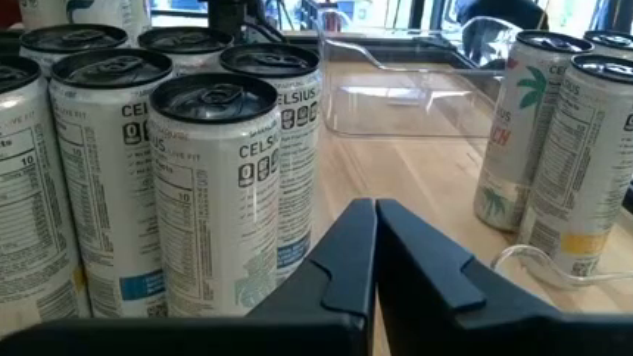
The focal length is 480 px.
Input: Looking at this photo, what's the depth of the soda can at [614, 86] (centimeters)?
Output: About 27.5 centimeters.
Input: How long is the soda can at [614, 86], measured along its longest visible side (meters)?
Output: My estimate is 0.139 meters.
